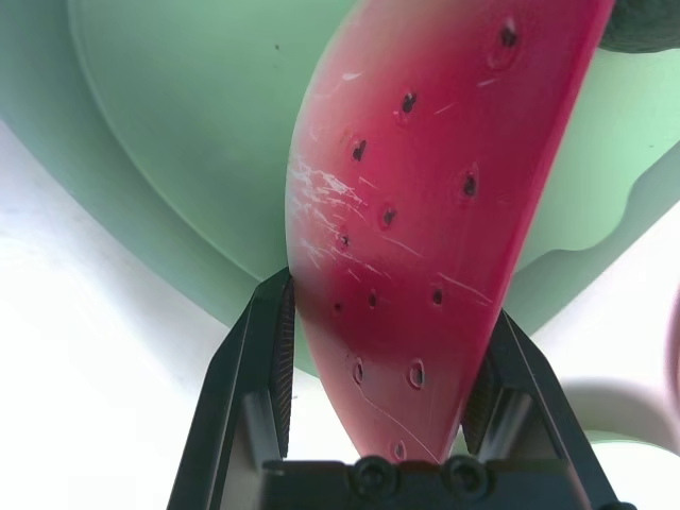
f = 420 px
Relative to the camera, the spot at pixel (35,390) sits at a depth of 0.134m.
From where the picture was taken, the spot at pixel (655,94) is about 0.135m away.
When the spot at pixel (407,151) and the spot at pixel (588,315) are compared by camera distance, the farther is the spot at pixel (588,315).
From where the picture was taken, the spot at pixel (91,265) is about 0.125m away.
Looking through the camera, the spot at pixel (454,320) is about 0.082m away.
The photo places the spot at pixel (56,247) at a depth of 0.121m.
